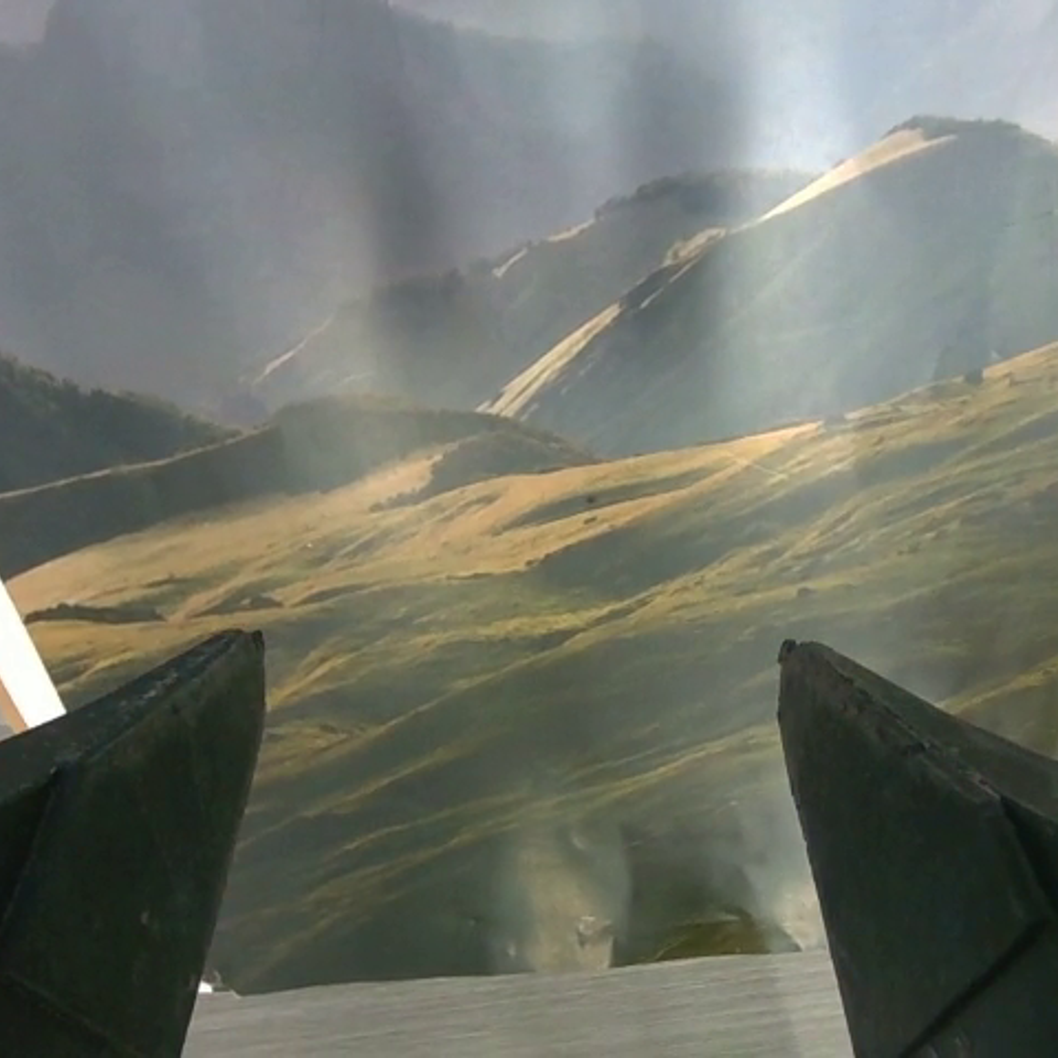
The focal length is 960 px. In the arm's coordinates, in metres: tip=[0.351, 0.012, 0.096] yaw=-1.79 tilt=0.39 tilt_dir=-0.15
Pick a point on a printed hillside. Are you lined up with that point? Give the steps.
Printed hillside: pixel (519, 805)
Where the gripper would land: (534, 450)
Offset right in the picture ≈ -0.004 m
Offset up in the picture ≈ -0.115 m
Picture right, in the arm's axes = (cos(yaw), sin(yaw)) = (cos(-1.79), sin(-1.79)) = (-0.217, -0.976)
Picture up, in the arm's axes = (-sin(yaw), cos(yaw)) = (0.976, -0.217)
Move = offset right * picture right + offset up * picture up = -0.004 * (-0.217, -0.976) + (-0.115) * (0.976, -0.217) = (-0.111, 0.029) m
Target = tip + move = (0.351, 0.012) + (-0.111, 0.029) = (0.240, 0.041) m
Length of the move = sqrt((-0.111)^2 + 0.029^2) = 0.115 m
Lined up (within 0.02 m)? 0.115 >= 0.02, so no
